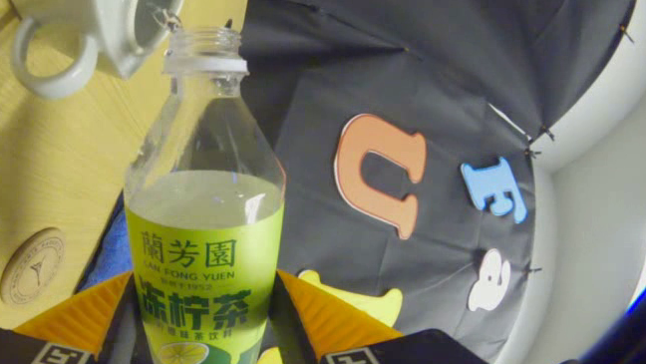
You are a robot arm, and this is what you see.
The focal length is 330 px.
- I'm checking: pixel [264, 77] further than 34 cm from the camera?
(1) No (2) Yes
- (2) Yes
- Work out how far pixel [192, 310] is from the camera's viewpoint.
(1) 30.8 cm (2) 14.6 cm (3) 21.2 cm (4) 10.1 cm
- (4) 10.1 cm
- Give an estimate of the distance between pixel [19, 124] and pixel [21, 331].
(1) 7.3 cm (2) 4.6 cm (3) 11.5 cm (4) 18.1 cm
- (4) 18.1 cm
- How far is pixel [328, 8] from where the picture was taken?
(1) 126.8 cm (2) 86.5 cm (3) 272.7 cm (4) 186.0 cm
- (2) 86.5 cm
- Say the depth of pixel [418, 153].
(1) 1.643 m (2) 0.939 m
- (2) 0.939 m
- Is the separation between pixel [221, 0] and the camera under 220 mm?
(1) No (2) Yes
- (1) No
